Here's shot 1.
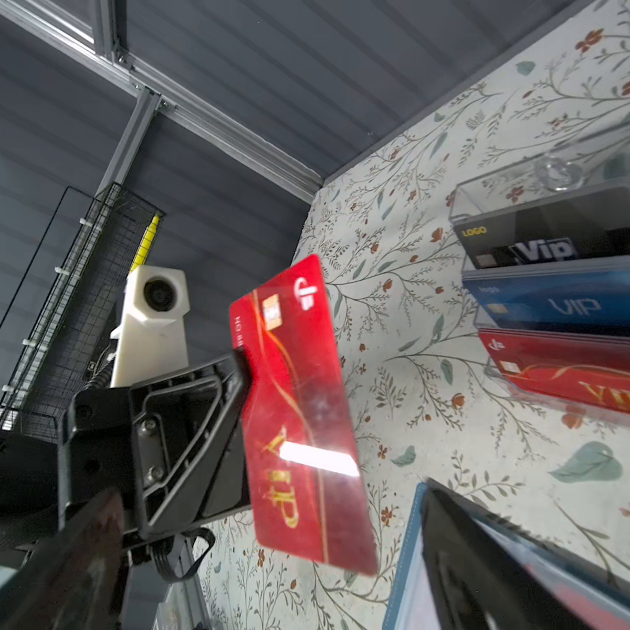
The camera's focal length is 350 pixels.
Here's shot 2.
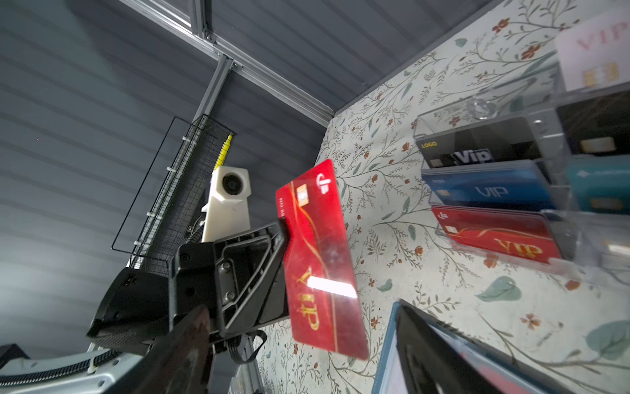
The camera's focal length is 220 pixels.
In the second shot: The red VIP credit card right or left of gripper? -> right
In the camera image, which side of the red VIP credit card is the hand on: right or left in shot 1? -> left
